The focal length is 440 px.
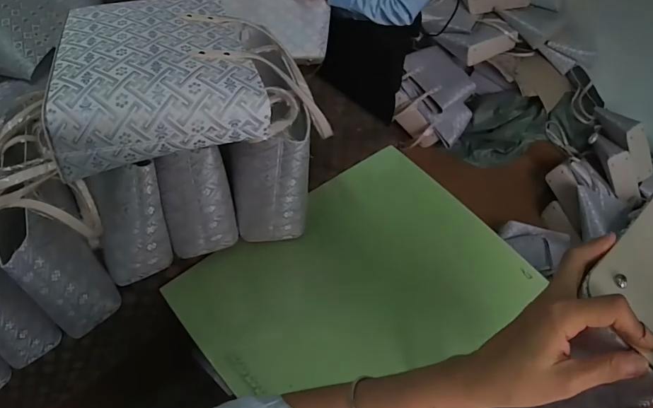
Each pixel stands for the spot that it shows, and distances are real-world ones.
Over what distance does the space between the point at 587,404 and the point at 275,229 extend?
581 millimetres

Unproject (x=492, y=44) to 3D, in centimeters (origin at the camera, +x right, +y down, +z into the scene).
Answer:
(77.2, -78.0, 187.8)

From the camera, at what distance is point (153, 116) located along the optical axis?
44.8cm

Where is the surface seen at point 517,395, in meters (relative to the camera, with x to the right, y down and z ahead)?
(0.120, 0.119, 0.236)

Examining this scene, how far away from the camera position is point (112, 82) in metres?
0.438

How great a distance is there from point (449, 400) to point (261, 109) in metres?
0.371

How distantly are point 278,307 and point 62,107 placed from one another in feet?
1.593

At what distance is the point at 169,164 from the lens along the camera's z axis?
0.574m

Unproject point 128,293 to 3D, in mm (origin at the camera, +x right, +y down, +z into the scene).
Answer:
(-355, 150, 709)

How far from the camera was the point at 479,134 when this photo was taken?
2092 millimetres

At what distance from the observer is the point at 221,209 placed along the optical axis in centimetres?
67.1

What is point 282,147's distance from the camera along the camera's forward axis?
0.596 meters

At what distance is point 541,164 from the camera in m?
1.932

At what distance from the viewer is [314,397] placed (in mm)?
330

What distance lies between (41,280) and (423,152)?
188.8 cm

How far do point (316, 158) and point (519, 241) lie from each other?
1.108 m

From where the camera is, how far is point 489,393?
0.249m

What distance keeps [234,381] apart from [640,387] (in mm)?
580
